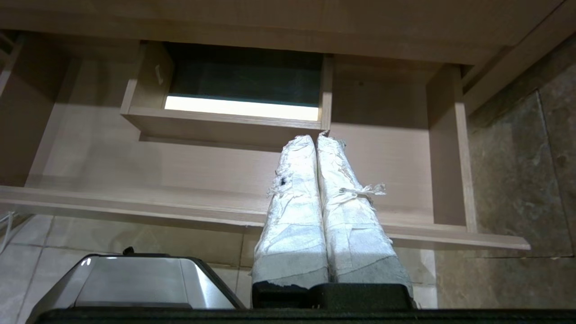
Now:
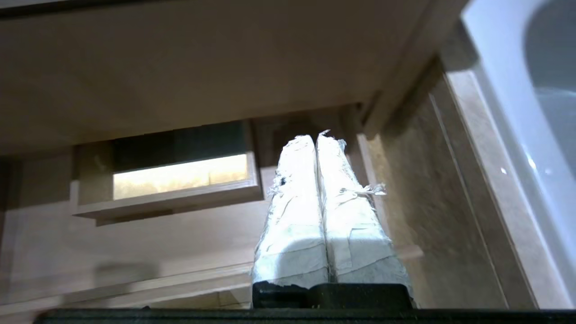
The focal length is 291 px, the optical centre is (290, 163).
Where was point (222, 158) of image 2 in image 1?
[286, 103]
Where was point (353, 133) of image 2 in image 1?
[450, 101]
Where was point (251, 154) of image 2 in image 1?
[330, 94]
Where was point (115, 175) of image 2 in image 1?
[169, 96]
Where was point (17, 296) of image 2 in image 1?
[45, 191]
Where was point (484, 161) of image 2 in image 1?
out of view
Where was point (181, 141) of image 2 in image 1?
[246, 76]
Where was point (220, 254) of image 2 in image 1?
[263, 202]
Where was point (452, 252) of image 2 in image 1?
[555, 260]
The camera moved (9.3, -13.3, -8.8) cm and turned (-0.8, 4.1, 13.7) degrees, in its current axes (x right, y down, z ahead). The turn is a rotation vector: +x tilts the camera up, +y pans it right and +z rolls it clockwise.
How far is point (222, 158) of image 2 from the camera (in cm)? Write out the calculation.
Match in image 1: (286, 103)
Lens distortion: small
Corrected for the turn = (286, 103) rotated by (0.8, -4.1, -13.7) degrees = (251, 104)
Shift in y = 104 - 158 = -54 px
Pixels from centre = 104 - 163 = -59 px
Depth = (focal length * move down - pixels from centre * move ahead) / shift = (291 * (-13.3) - (-59) * (-8.8)) / (-54) = (-3870.3 - 519.2) / (-54) = -4389.5 / (-54) = 81.3 cm
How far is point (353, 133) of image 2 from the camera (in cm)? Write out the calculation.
Match in image 1: (450, 101)
Lens distortion: small
Corrected for the turn = (450, 101) rotated by (0.8, -4.1, -13.7) degrees = (406, 66)
Shift in y = 66 - 133 = -67 px
Pixels from centre = 66 - 163 = -97 px
Depth = (focal length * move down - pixels from centre * move ahead) / shift = (291 * (-13.3) - (-97) * (-8.8)) / (-67) = (-3870.3 - 853.6) / (-67) = -4723.9 / (-67) = 70.5 cm
